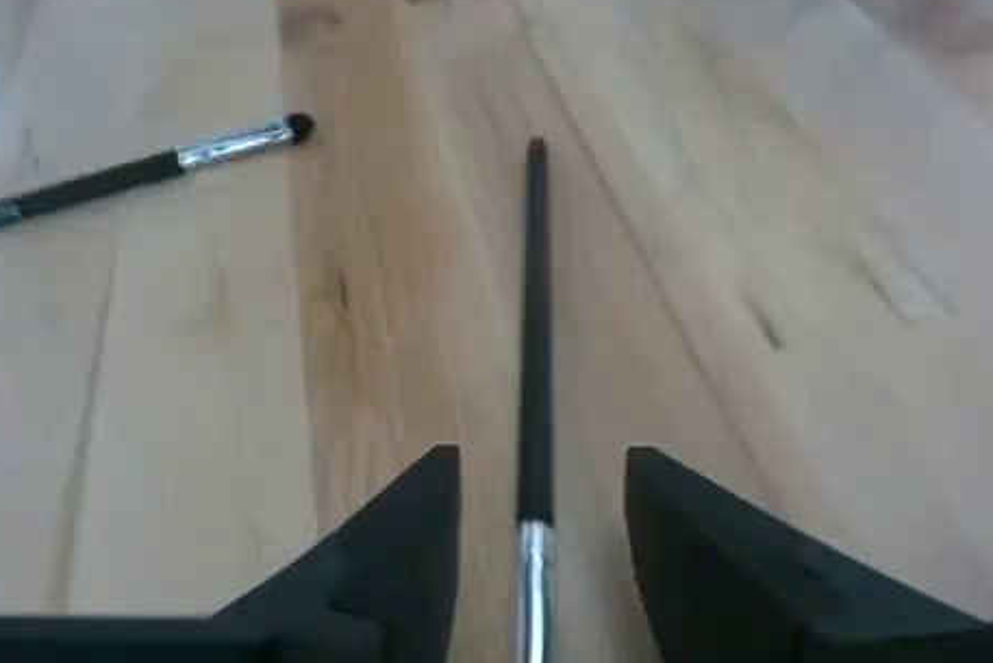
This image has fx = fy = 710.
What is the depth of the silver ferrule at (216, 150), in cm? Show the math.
Real span: about 3.1 cm
Edge pixels: (178, 161), (289, 130)
Span in pixels = sqrt((289 - 178)^2 + (161 - 130)^2) = 115 px
Depth = focal length * real span / span in pixels = 710 * 3.1 / 115 = 19.1 cm
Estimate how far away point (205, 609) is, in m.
0.118
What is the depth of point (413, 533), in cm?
7.5
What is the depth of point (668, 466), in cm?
9.7
